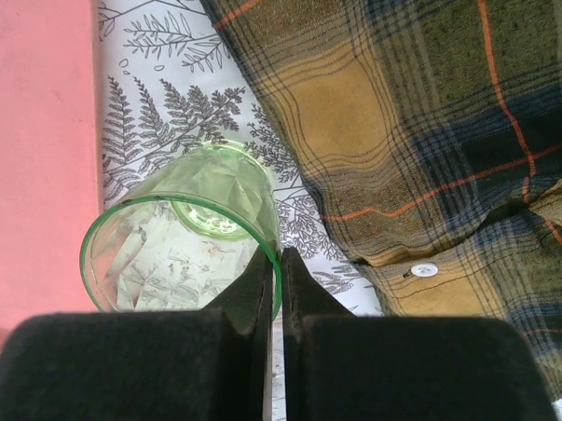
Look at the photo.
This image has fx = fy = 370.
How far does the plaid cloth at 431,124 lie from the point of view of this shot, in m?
About 0.147 m.
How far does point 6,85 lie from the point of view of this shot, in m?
About 0.177 m.
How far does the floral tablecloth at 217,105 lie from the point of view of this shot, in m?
About 0.180 m.
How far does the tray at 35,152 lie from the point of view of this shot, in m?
About 0.194 m.
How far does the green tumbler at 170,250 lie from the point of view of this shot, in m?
About 0.185 m.
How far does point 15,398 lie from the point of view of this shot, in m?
About 0.031 m.
